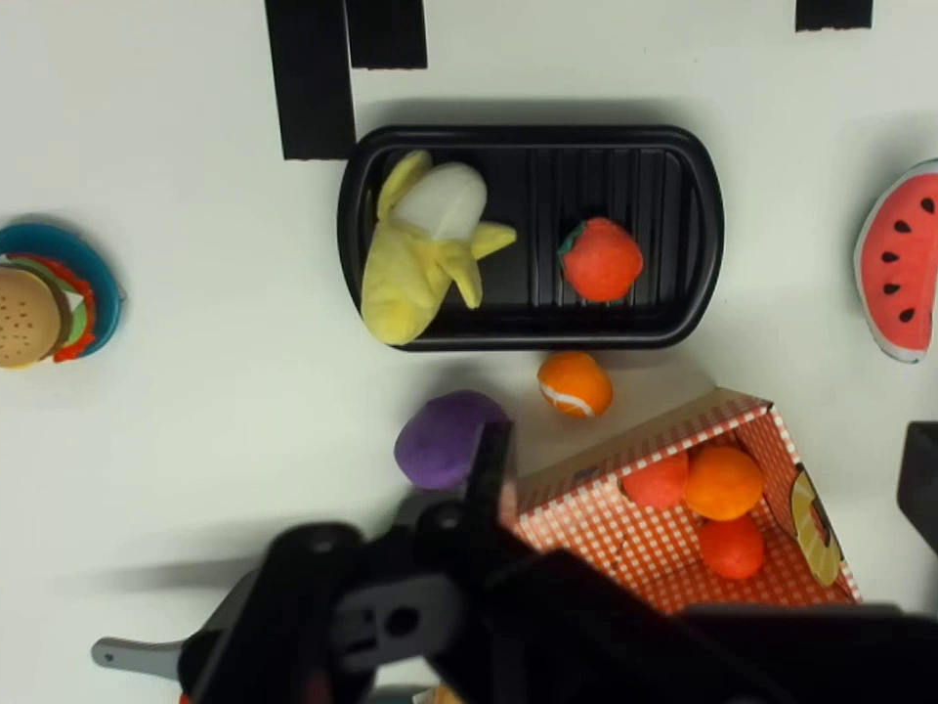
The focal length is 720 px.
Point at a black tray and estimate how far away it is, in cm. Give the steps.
Pixel: (630, 174)
Endpoints: (530, 126), (530, 348)
Apparent size = 348 - 126 = 222 px
Physical size ≈ 15.0 cm
Depth = focal length * physical size / apparent size = 720 * 15.0 / 222 = 48.6 cm
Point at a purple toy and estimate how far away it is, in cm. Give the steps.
Pixel: (435, 443)
Endpoints: (412, 483), (478, 392)
Apparent size = sqrt((478 - 412)^2 + (483 - 392)^2) = 112 px
Physical size ≈ 7.9 cm
Depth = focal length * physical size / apparent size = 720 * 7.9 / 112 = 50.8 cm
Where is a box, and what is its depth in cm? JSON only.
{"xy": [578, 516], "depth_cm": 57.3}
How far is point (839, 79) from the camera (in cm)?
47.6
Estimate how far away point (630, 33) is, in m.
0.464
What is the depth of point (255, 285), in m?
0.516
